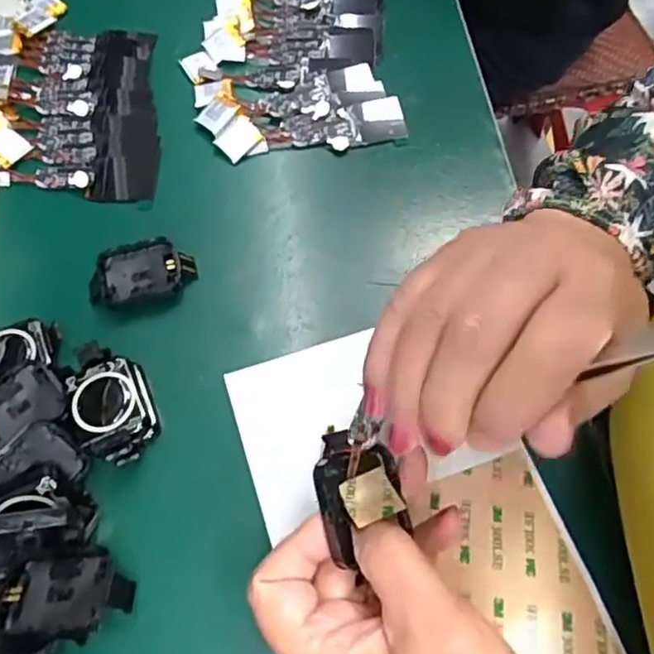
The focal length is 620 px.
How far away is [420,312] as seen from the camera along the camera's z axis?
0.20 metres

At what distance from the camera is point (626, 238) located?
26.0cm

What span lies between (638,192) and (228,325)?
202 mm

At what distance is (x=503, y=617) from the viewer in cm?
27.4

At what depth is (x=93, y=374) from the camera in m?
0.29

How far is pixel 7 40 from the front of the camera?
391 mm

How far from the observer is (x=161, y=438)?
299 mm

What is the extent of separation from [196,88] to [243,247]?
0.395 ft

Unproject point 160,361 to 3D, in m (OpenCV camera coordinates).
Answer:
(-0.084, 0.016, 0.313)

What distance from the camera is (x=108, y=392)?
292mm

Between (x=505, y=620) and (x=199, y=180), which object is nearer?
(x=505, y=620)

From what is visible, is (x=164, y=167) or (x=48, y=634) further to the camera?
(x=164, y=167)

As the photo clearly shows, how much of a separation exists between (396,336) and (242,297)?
0.466 feet

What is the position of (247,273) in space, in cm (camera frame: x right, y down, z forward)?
(-4.3, -2.9, 33.4)

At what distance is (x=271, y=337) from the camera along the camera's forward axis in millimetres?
320

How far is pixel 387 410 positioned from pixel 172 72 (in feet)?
0.95

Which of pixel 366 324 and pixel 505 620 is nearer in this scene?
pixel 505 620

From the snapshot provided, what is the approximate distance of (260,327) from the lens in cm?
32.3

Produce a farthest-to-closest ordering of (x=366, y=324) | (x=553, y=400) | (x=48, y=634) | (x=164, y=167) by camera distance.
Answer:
(x=164, y=167) → (x=366, y=324) → (x=48, y=634) → (x=553, y=400)

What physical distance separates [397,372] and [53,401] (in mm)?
181

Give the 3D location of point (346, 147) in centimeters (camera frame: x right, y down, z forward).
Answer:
(1.2, -10.9, 36.7)

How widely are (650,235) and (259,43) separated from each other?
0.27 m

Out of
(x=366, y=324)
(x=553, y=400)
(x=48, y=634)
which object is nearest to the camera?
(x=553, y=400)
